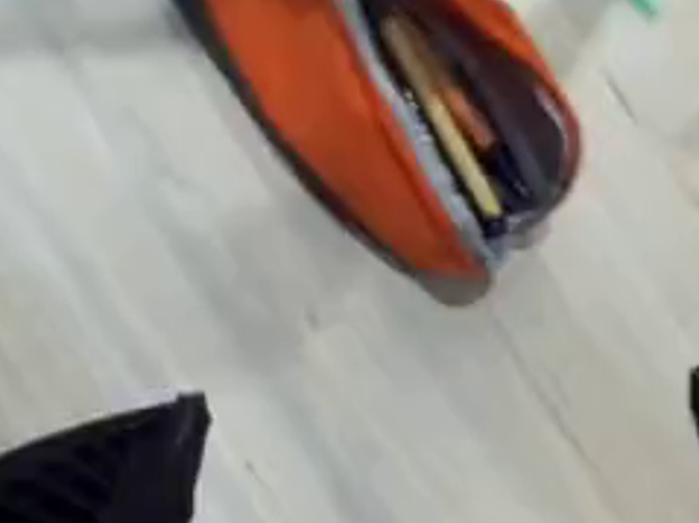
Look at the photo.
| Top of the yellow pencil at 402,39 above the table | 6 centimetres |
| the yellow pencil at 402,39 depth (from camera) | 51 centimetres |
